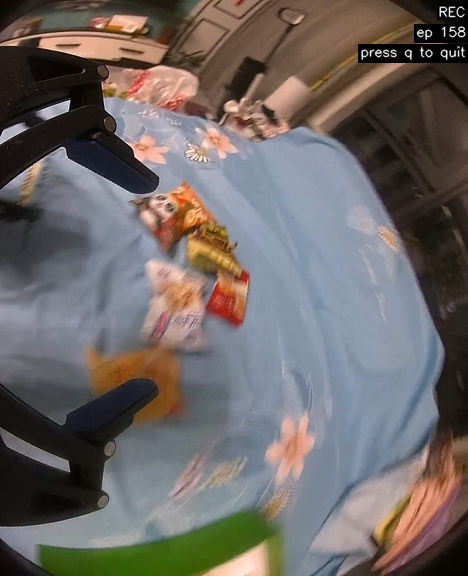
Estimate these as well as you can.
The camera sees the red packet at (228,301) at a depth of 26 cm.
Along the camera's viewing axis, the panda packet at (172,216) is 24 cm out.
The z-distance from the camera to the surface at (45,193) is 18 cm.
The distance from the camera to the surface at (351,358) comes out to 37 cm.
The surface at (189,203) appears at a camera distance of 26 cm.
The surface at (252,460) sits 21 cm from the camera.
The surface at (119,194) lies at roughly 24 cm from the camera.
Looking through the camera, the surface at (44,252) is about 17 cm away.
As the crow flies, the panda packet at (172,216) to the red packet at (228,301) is 12 cm.
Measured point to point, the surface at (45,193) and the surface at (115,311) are 17 cm apart.
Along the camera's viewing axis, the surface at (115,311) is 20 cm out.
